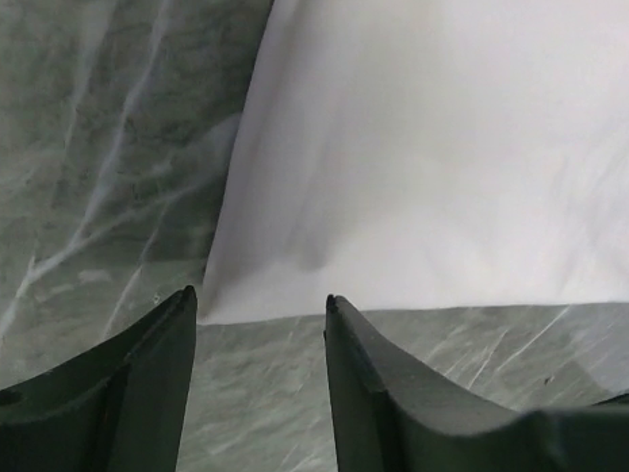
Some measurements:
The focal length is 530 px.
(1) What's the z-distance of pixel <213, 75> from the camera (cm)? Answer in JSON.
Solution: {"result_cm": 12.8}
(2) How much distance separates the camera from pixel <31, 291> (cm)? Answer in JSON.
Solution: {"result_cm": 14.5}
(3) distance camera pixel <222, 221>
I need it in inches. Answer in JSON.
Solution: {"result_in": 6.1}
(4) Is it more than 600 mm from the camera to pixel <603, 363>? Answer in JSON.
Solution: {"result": false}
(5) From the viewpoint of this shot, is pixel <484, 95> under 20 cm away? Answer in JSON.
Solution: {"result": true}
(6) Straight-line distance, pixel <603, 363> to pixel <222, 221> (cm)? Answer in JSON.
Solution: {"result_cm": 38.2}
